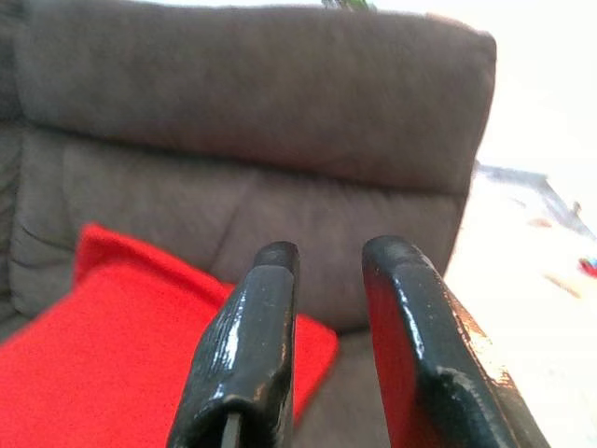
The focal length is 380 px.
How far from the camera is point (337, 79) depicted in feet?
1.445

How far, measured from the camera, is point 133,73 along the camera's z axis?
0.489 meters

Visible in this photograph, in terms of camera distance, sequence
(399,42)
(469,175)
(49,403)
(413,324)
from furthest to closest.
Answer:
(469,175) → (399,42) → (49,403) → (413,324)

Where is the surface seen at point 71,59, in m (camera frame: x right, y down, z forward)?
(-0.308, -0.218, 0.510)

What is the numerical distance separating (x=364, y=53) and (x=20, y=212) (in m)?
0.580

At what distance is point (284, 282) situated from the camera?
70 mm

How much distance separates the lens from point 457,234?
523mm

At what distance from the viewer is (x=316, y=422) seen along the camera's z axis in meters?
0.399

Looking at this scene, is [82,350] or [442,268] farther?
[442,268]

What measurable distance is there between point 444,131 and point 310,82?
17.2 centimetres

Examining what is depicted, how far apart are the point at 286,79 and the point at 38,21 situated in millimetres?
367

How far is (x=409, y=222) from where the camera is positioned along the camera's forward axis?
1.597ft

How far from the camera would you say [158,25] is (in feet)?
1.544

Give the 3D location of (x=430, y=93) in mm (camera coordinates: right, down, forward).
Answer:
(154, -146, 436)

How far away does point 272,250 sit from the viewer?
88 mm

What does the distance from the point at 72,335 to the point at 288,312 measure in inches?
17.61

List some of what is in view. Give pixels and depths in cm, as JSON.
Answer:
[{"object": "red pillow", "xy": [104, 346], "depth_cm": 40.9}, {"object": "dark grey sofa", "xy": [253, 104], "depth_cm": 46.9}]

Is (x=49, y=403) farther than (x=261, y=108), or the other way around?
(x=261, y=108)
